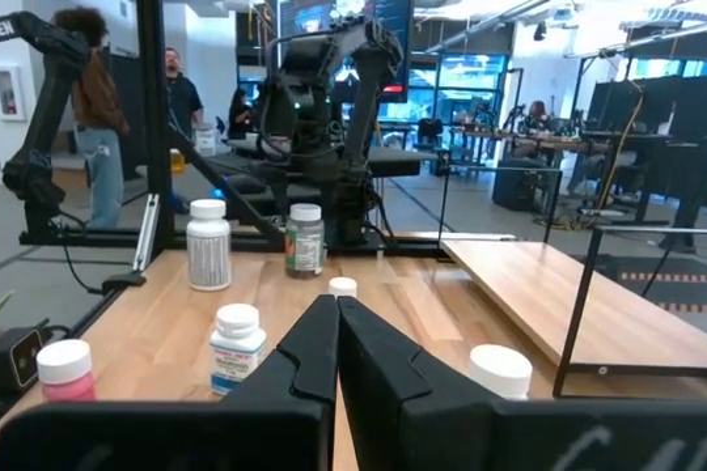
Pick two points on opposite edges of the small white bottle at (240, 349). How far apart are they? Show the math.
Real span ≈ 4.8 cm
Edges: (211, 349), (263, 349)
Span in the image = 263 − 211 = 52 px
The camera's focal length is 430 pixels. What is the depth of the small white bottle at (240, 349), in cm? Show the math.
Depth = focal length × real span / span in the image = 430 × 4.8 / 52 = 39.7 cm
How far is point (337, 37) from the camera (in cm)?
64.2
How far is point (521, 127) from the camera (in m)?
4.448
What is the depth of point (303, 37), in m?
0.623
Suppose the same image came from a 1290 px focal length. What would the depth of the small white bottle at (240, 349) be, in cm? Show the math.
Depth = focal length × real span / span in the image = 1290 × 4.8 / 52 = 119.1 cm
